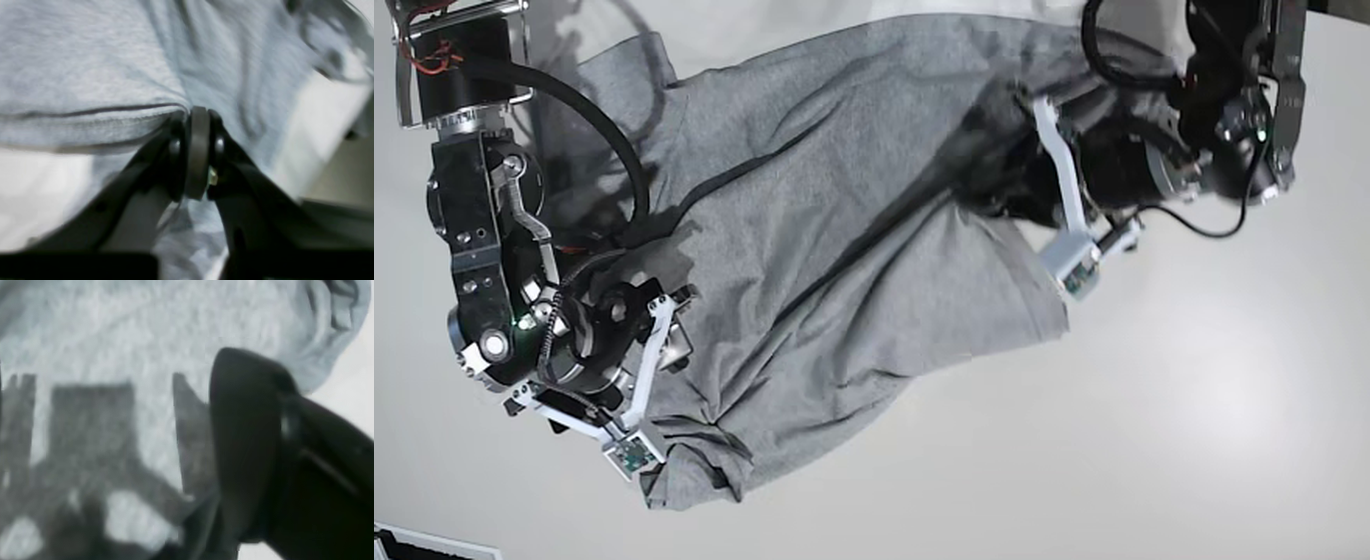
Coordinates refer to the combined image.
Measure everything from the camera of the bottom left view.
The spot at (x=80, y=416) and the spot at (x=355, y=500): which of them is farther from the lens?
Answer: the spot at (x=80, y=416)
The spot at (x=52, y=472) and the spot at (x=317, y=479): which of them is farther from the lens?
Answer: the spot at (x=52, y=472)
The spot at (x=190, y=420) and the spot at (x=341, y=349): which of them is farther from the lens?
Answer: the spot at (x=341, y=349)
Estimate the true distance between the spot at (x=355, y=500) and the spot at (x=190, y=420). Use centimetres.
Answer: 13.8 cm
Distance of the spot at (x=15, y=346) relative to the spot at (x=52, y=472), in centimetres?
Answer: 6.0 cm
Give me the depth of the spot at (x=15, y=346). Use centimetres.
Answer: 19.8 cm
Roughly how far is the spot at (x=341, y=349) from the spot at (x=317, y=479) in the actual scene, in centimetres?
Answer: 18.1 cm
